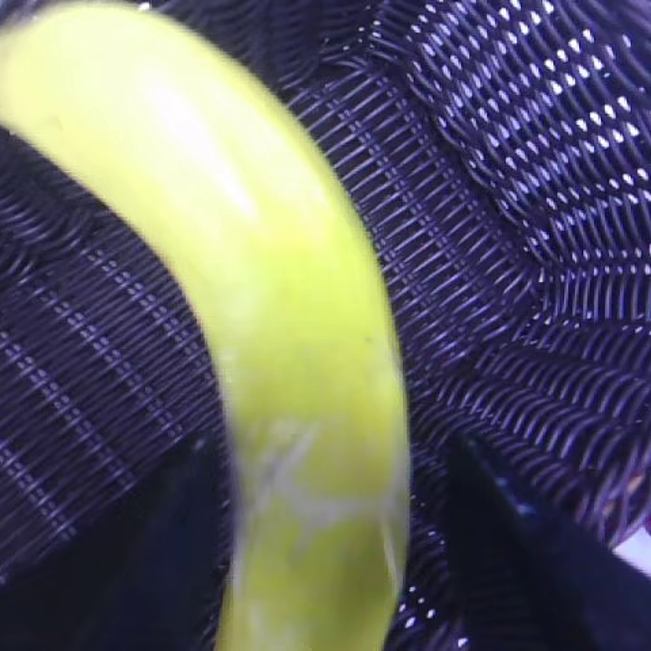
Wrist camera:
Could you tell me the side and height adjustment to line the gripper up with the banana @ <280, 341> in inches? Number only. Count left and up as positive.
+0.4, +1.2
